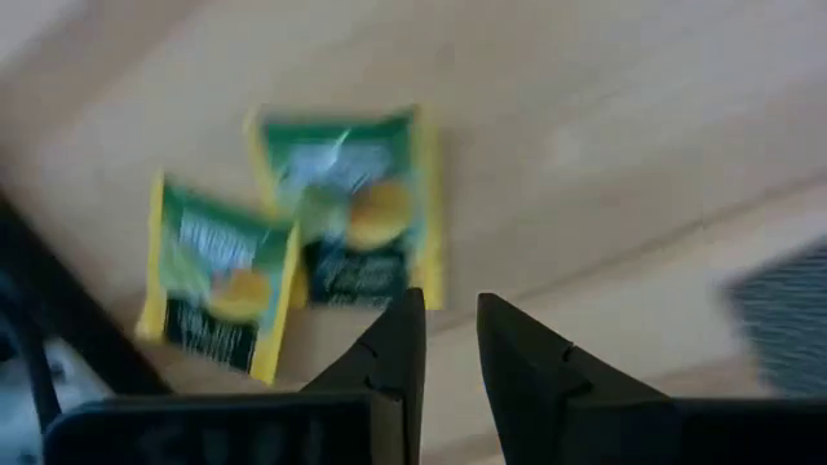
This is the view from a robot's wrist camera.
**Is the gripper lined up with the stray sachet at x=222, y=260 to within 0.05 m?
[1] No
[2] Yes**
1

**The stray sachet at x=222, y=260 is how far from the camera?
[1] 0.17 m
[2] 0.11 m**
1

